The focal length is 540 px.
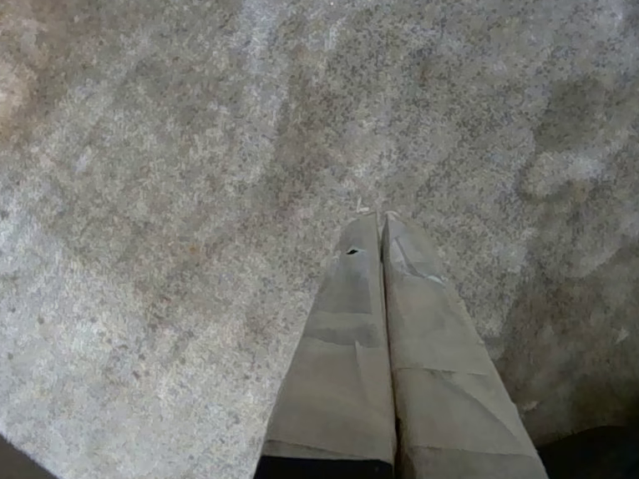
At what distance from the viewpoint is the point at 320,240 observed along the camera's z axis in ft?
1.73

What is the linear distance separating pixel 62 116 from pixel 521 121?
437 mm

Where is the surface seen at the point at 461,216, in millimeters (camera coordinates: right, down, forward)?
(136, -22, 517)

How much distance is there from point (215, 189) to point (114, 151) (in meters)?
0.10

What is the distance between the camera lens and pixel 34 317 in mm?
556

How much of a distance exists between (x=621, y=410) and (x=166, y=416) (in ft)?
1.54

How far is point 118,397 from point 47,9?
388 mm

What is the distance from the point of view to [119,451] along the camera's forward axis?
1.872 ft

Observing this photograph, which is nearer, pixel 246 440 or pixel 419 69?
pixel 419 69

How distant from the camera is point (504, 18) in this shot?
49.2cm

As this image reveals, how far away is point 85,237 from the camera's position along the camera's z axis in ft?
1.77

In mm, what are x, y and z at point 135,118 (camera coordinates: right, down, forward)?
(-176, -115, 523)

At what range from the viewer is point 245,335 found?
54.5 cm

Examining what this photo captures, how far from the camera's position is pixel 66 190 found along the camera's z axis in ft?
1.76

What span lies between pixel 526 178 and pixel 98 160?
41.1cm

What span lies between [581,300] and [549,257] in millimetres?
55

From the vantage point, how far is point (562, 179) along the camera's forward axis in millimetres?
507

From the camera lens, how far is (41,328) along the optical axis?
0.56m

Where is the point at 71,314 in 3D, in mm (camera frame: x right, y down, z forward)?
(-254, 77, 553)

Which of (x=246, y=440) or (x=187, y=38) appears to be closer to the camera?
(x=187, y=38)
